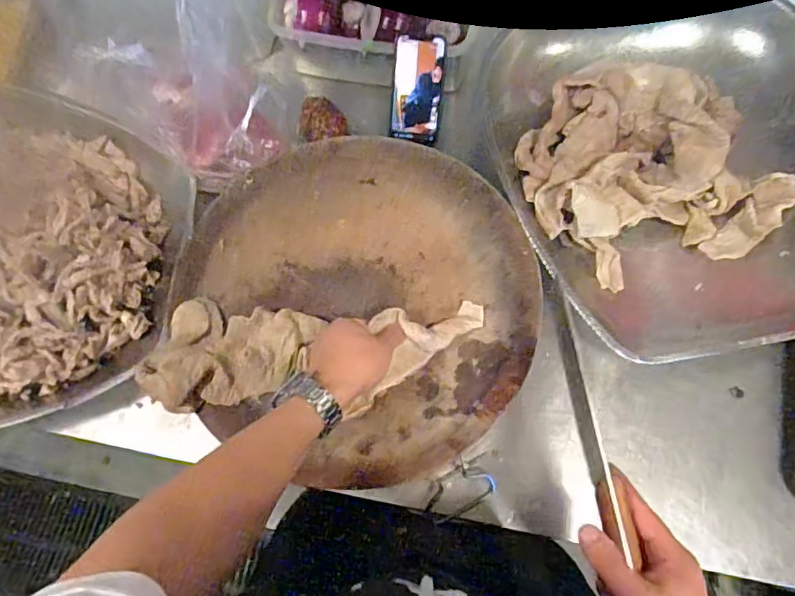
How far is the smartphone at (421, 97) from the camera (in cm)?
67.1
